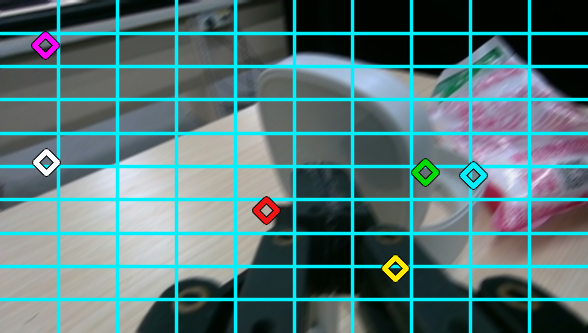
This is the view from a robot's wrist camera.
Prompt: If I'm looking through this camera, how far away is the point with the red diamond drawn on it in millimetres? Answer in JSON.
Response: {"estimate_mm": 305}

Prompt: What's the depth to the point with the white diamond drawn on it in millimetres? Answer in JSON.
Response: {"estimate_mm": 1892}

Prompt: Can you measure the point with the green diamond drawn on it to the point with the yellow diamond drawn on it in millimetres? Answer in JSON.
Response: {"estimate_mm": 35}

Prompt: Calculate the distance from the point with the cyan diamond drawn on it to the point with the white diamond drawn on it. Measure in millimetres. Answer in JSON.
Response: {"estimate_mm": 2403}

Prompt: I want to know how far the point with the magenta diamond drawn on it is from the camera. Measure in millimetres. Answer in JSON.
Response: {"estimate_mm": 1195}

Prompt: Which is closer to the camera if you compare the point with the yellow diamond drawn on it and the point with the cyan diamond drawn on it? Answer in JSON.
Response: {"estimate": "point with the yellow diamond drawn on it"}

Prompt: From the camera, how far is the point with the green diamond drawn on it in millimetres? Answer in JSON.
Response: {"estimate_mm": 85}

